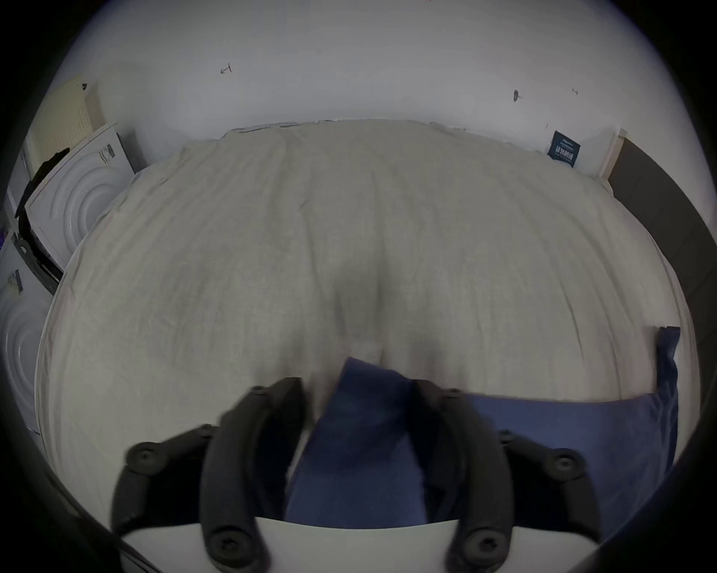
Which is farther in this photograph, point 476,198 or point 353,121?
point 353,121

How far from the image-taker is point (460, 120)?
0.514 metres

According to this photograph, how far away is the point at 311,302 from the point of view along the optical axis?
135 millimetres

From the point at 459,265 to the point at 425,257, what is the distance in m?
0.028

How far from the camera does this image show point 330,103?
1.692 ft

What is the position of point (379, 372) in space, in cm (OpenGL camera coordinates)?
(1.1, -4.7, -11.2)

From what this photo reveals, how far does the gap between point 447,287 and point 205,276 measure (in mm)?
196

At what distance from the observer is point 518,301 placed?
135 mm

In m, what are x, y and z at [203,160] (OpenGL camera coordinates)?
(-0.367, 0.302, -0.354)

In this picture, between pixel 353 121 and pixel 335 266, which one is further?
pixel 353 121

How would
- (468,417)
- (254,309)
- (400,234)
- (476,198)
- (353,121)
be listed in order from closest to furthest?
(468,417)
(254,309)
(400,234)
(476,198)
(353,121)

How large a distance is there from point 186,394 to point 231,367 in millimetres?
44

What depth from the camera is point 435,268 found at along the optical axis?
0.497ft

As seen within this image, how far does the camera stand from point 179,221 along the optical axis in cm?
20.7

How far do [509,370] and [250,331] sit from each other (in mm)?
169

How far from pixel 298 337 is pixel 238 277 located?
75mm

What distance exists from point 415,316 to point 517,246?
139mm

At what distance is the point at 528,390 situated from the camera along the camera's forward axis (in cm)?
9.9

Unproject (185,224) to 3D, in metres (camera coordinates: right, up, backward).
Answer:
(-0.217, 0.079, -0.200)

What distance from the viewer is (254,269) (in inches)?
6.01

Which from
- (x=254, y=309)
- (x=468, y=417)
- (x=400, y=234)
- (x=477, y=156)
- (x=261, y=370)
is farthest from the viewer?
(x=477, y=156)

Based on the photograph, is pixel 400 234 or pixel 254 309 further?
pixel 400 234

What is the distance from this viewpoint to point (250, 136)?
0.415m
